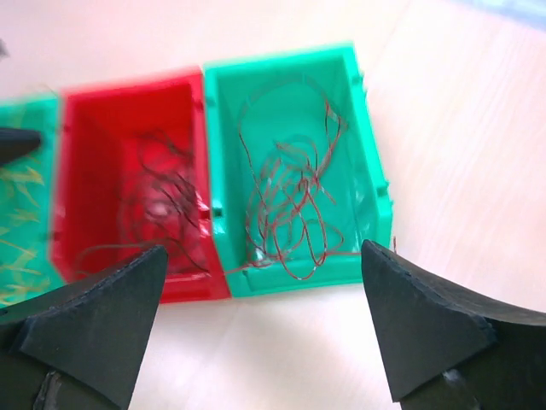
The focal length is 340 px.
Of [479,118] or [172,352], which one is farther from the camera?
[479,118]

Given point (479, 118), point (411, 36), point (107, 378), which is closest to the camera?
point (107, 378)

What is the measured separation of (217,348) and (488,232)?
0.244m

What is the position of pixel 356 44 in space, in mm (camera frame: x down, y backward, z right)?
(-164, -338, 82)

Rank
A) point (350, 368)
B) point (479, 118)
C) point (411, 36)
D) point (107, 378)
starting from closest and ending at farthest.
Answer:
1. point (107, 378)
2. point (350, 368)
3. point (479, 118)
4. point (411, 36)

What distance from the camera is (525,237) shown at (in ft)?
0.902

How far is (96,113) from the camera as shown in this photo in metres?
0.279

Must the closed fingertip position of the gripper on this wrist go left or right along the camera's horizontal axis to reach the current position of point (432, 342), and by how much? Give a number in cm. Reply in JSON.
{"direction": "right", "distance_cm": 4.4}

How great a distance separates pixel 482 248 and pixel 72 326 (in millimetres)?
295

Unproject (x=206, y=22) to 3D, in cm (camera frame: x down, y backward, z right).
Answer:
(-20.0, -36.3, -7.5)

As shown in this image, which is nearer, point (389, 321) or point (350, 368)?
point (389, 321)

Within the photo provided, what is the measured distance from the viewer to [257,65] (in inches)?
10.02

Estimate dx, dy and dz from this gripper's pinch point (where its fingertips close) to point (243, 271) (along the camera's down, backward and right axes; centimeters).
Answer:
(2.6, -8.8, -1.7)

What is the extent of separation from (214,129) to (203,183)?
0.133 feet

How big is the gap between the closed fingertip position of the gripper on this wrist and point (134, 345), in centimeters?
6.2

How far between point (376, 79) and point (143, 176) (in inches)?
9.50

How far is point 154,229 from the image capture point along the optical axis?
30.3 centimetres

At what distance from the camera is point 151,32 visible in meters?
0.367

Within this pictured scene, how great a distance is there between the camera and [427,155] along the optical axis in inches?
11.84

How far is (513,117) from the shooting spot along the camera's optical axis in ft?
0.991

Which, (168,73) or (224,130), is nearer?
(224,130)

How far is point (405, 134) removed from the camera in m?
0.308

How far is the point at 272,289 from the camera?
0.254 metres

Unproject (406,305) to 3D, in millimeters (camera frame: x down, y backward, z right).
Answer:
(29, -99, 39)

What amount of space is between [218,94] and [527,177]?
0.882 ft

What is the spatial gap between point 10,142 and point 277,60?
18.1cm

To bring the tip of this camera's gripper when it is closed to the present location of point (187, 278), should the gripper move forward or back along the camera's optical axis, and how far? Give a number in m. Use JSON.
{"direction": "forward", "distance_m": 0.088}
